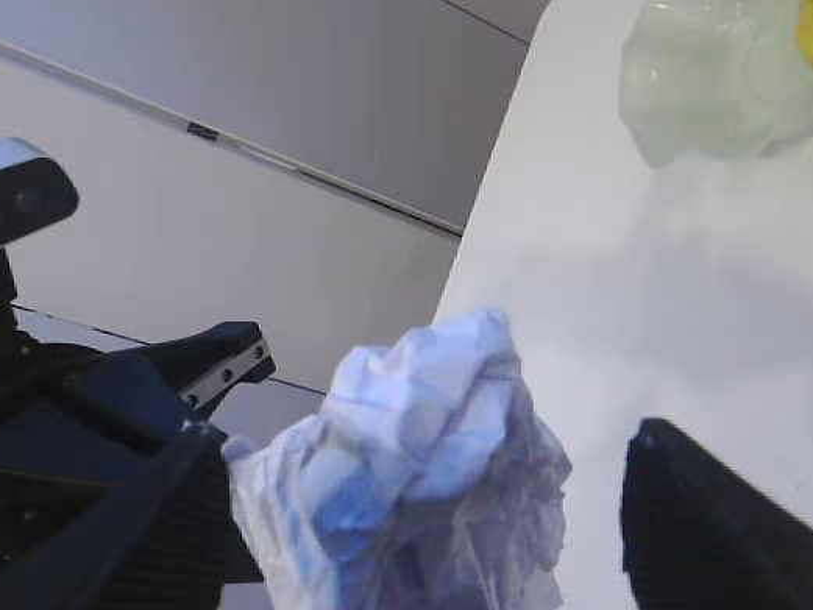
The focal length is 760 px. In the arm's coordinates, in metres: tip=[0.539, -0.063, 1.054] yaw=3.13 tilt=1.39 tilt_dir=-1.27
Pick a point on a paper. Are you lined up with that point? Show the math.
Paper: at (425, 484)
Going straight down, the gripper lands at: (420, 446)
Offset right in the picture ≈ 0.000 m
Offset up in the picture ≈ -0.006 m
Picture right, in the arm's axes = (cos(yaw), sin(yaw)) = (cos(3.13), sin(3.13)) = (-1.000, 0.012)
Picture up, in the arm's axes = (-sin(yaw), cos(yaw)) = (-0.012, -1.000)
Move = offset right × picture right + offset up × picture up = 0.000 × (-1.000, 0.012) + (-0.006) × (-0.012, -1.000) = (0.000, 0.006) m
Goal = tip + move = (0.539, -0.063) + (0.000, 0.006) = (0.539, -0.057) m
Distance to move = √(0.000² + 0.006²) = 0.006 m
Lined up (within 0.02 m)? 0.006 < 0.02, so yes
